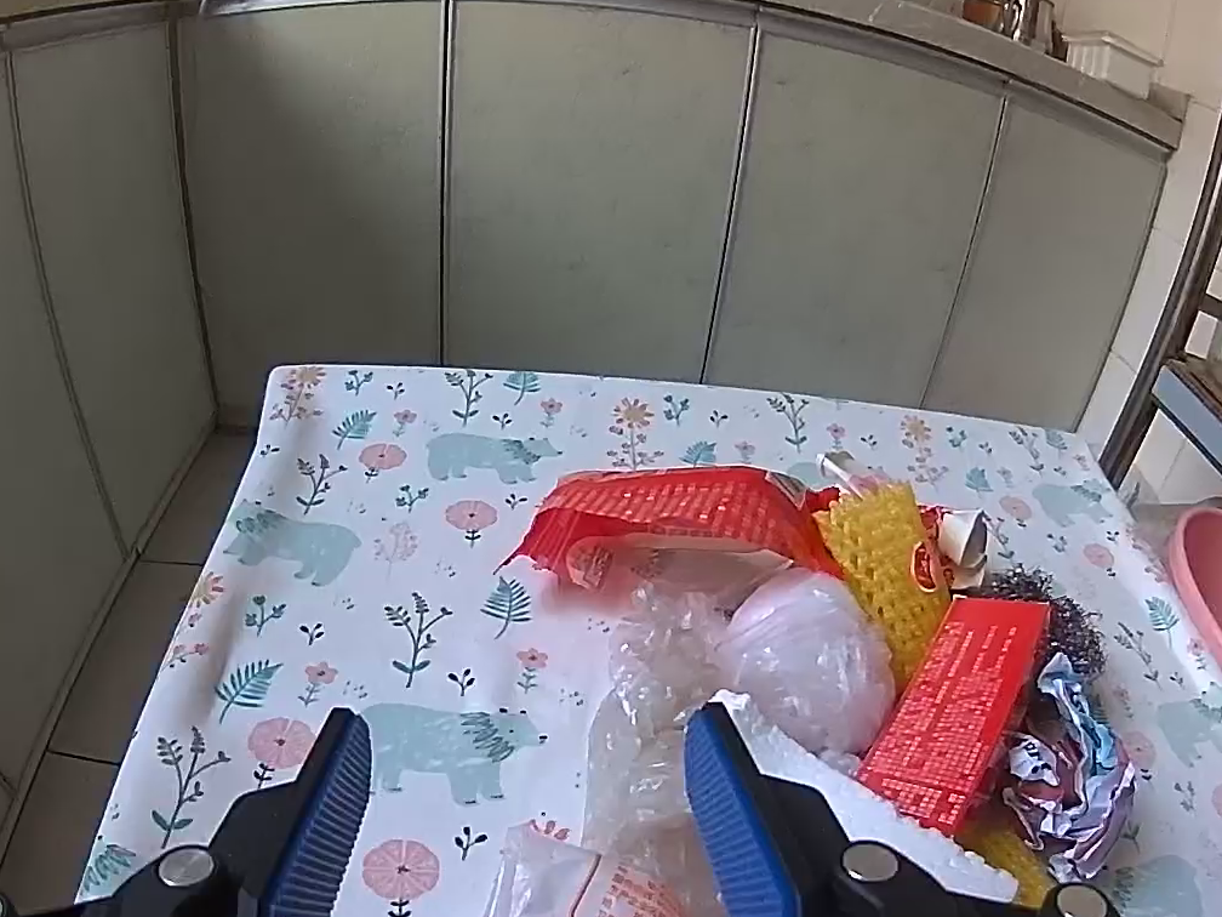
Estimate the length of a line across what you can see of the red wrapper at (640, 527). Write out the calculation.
Actual size ≈ 10.4 cm
Edges: (528, 532), (812, 520)
Size in pixels = √((812 - 528)² + (532 - 520)²) = 284 px
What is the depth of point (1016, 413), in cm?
110.8
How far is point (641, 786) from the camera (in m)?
0.189
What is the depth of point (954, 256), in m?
0.940
